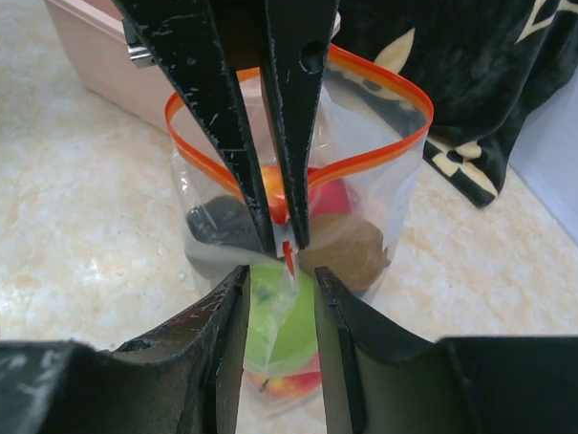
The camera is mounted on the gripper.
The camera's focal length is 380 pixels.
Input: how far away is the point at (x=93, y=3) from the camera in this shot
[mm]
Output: I'd estimate 461 millimeters.
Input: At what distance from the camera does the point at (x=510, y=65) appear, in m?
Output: It's 0.489 meters away.
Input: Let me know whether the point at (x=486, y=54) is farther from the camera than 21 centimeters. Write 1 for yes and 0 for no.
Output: 1
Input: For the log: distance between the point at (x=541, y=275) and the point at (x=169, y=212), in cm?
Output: Best guess: 48.4 centimeters.
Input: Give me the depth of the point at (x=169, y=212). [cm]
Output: About 42.0 centimeters from the camera.
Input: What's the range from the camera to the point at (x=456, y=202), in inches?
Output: The depth is 20.9 inches.
